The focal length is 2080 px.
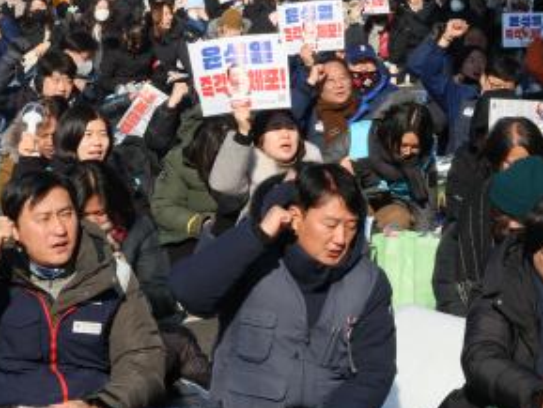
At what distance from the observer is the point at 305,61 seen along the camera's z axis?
1339 cm

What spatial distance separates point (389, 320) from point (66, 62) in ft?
18.1

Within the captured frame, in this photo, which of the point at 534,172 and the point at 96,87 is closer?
the point at 534,172

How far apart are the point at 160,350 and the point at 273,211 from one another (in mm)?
824

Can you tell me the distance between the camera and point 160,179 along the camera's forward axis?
10.8m

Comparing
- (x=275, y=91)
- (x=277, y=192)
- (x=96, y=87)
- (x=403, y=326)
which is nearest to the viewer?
(x=277, y=192)

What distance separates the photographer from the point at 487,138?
9200mm

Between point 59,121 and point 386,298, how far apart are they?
2960 mm

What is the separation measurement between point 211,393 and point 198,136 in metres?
3.43

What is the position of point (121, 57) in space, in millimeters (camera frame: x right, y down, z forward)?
(-1258, -1227, 17410)

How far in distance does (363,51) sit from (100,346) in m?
7.04

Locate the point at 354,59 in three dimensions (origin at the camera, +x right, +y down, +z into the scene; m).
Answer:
(0.54, -0.95, 13.63)

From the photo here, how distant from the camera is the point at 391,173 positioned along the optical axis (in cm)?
1111

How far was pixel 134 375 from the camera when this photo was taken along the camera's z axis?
274 inches

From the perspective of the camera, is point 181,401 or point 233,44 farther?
point 233,44

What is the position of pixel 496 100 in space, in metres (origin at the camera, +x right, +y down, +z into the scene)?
(1.25, -0.57, 11.50)

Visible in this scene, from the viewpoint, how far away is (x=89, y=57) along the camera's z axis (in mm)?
14261

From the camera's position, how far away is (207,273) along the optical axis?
663 centimetres

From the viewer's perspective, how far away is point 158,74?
16534mm

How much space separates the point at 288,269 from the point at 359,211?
34cm

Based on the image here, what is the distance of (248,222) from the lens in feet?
21.7

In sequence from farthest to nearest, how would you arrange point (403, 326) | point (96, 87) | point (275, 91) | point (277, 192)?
point (96, 87) > point (275, 91) > point (403, 326) > point (277, 192)

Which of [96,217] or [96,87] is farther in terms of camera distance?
[96,87]
